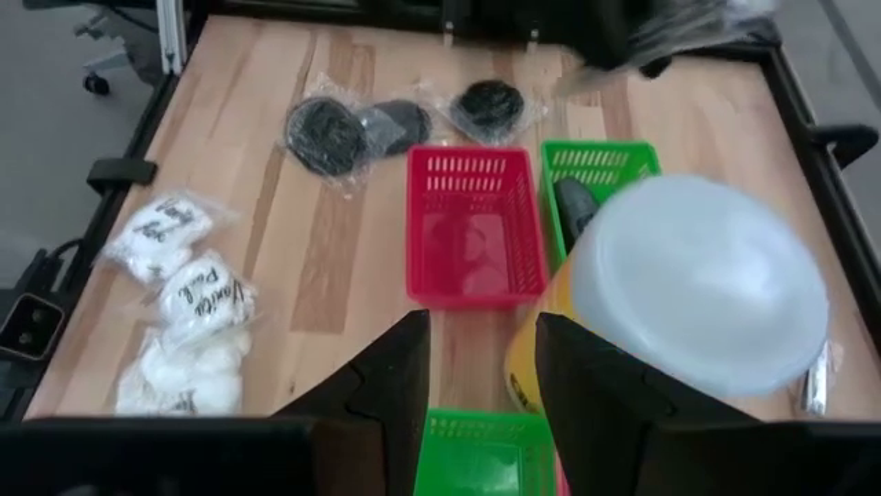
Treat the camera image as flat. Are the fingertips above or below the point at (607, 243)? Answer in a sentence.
The fingertips appear below the point at (607, 243) in the camera image.
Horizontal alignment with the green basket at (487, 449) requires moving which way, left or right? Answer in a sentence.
Horizontally, the green basket at (487, 449) is offset from the gripper to the right.
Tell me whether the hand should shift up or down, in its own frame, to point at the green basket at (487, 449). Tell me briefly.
It's down.
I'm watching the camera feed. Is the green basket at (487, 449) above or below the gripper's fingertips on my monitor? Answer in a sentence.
In the picture, the green basket at (487, 449) is below the gripper's fingertips.
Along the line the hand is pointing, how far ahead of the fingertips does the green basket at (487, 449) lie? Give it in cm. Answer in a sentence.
Depth-wise, along the approach, the green basket at (487, 449) lies in front of the fingers by 17.7cm.
